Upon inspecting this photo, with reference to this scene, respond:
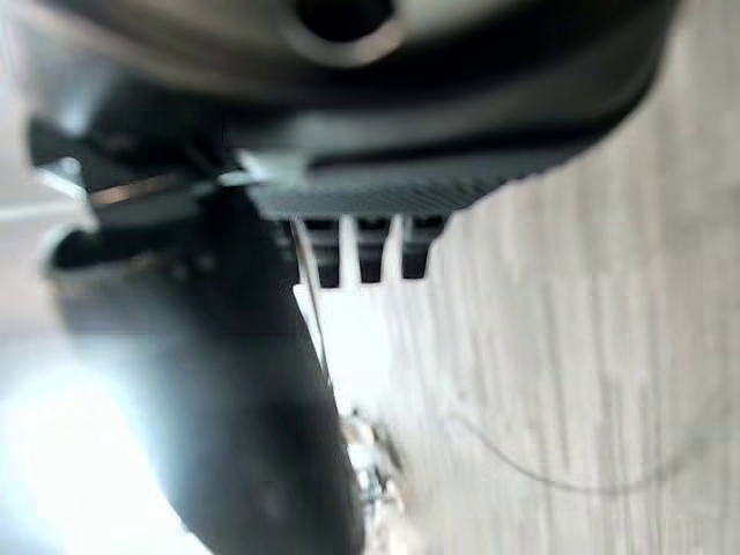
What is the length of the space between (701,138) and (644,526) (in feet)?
2.64

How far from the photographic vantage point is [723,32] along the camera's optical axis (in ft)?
1.51

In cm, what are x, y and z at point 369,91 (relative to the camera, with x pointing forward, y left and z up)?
(6.0, 0.0, 3.4)

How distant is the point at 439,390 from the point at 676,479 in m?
0.78

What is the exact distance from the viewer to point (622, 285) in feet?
2.26

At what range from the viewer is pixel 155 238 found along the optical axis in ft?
0.23

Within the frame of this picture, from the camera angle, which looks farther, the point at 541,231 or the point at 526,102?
the point at 541,231

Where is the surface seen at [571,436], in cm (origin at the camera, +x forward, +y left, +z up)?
(90.1, -52.2, -37.9)

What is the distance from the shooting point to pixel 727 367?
55.6 cm

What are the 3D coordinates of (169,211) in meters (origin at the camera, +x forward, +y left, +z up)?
(0.071, 0.041, 0.016)

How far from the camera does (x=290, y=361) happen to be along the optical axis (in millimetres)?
93

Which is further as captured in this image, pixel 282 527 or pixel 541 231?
pixel 541 231

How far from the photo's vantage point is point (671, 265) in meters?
0.60

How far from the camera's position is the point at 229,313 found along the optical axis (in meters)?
0.08

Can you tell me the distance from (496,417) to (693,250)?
2.450ft

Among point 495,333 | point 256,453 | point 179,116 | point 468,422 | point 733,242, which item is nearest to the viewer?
point 179,116

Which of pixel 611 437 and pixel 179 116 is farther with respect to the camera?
pixel 611 437

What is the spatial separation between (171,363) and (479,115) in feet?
0.27

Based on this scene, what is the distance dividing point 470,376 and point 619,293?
1.966 ft

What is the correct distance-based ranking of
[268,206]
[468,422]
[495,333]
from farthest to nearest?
[468,422]
[495,333]
[268,206]

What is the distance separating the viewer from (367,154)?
0.228 ft

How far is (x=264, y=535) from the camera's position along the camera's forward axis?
144mm

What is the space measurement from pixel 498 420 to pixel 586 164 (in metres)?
0.79
